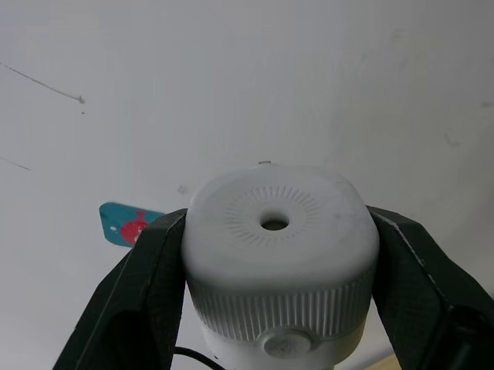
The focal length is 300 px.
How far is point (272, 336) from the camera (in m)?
0.075
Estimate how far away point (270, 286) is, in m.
0.070
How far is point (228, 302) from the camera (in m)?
0.074
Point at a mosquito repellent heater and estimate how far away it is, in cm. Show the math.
Location: (280, 244)
Opposite edges: (185, 266), (375, 266)
Span in pixels = 375 - 185 = 190 px
Physical span ≈ 4.8 cm
Depth = focal length * physical span / span in pixels = 300 * 4.8 / 190 = 7.6 cm
